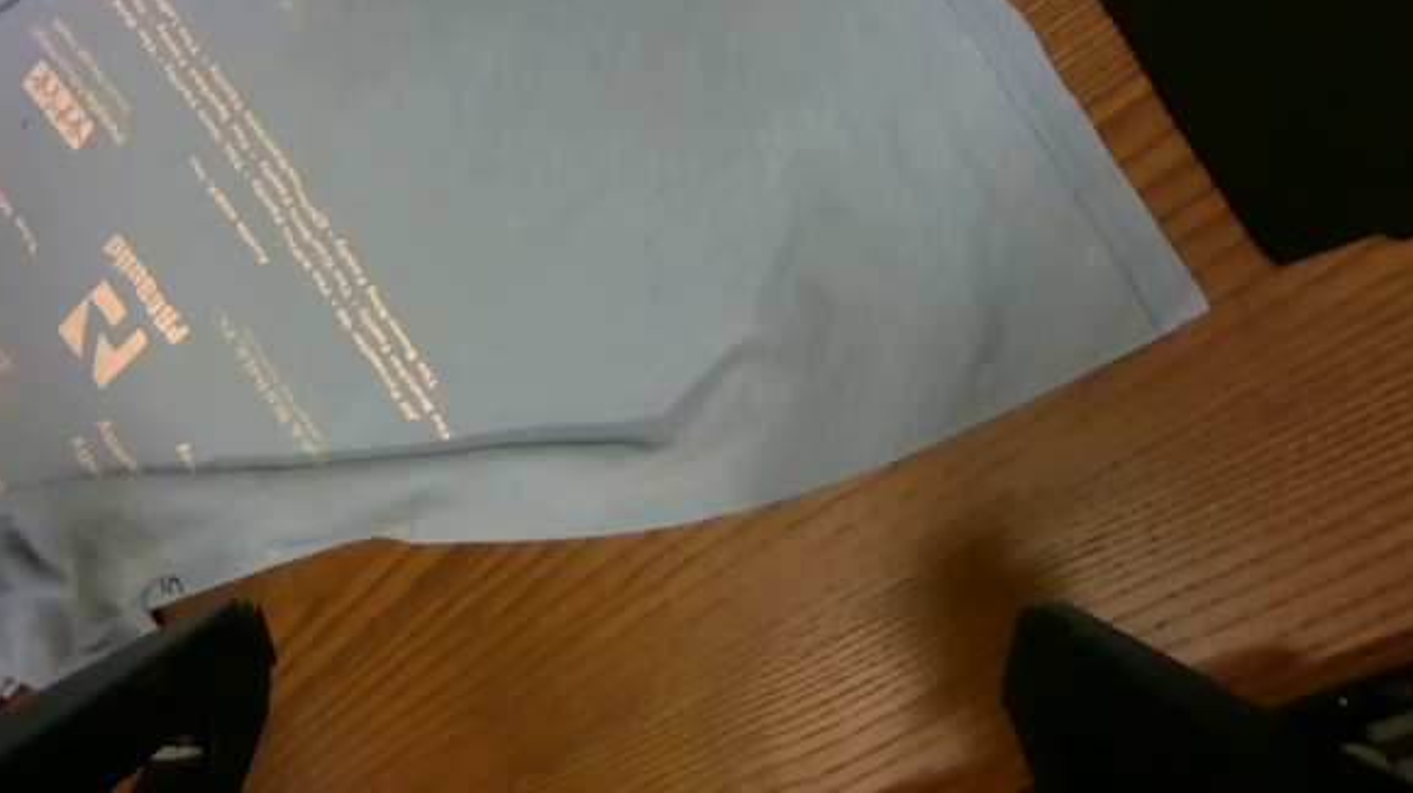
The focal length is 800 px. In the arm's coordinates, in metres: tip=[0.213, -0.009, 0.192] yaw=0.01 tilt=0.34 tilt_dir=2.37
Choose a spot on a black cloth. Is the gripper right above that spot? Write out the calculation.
Black cloth: at (1265, 3)
Where the gripper would land: (776, 345)
Gap right in the picture ≈ 0.137 m
Gap up in the picture ≈ 0.110 m
Picture right, in the arm's axes = (cos(yaw), sin(yaw)) = (cos(0.01), sin(0.01)) = (1.000, 0.010)
Picture up, in the arm's axes = (-sin(yaw), cos(yaw)) = (-0.010, 1.000)
Move = gap right × picture right + gap up × picture up = 0.137 × (1.000, 0.010) + 0.110 × (-0.010, 1.000) = (0.136, 0.111) m
New position = tip + move = (0.213, -0.009) + (0.136, 0.111) = (0.349, 0.102) m
Length of the move = √(0.136² + 0.111²) = 0.176 m
Lined up (within 0.02 m)? 0.176 ≥ 0.02, so no
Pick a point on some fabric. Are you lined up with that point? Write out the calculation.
Fabric: at (425, 228)
Where the gripper would land: (776, 345)
Gap right in the picture ≈ -0.140 m
Gap up in the picture ≈ 0.039 m
Picture right, in the arm's axes = (cos(yaw), sin(yaw)) = (cos(0.01), sin(0.01)) = (1.000, 0.010)
Picture up, in the arm's axes = (-sin(yaw), cos(yaw)) = (-0.010, 1.000)
Move = gap right × picture right + gap up × picture up = -0.140 × (1.000, 0.010) + 0.039 × (-0.010, 1.000) = (-0.140, 0.038) m
New position = tip + move = (0.213, -0.009) + (-0.140, 0.038) = (0.073, 0.029) m
Length of the move = √((-0.140)² + 0.038²) = 0.145 m
Lined up (within 0.02 m)? 0.145 ≥ 0.02, so no
